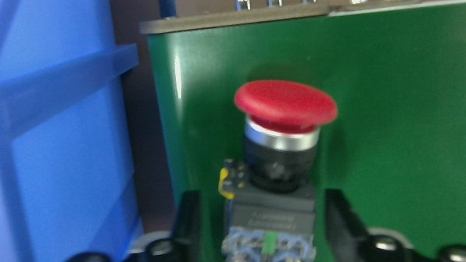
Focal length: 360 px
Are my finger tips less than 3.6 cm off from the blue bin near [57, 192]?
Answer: no
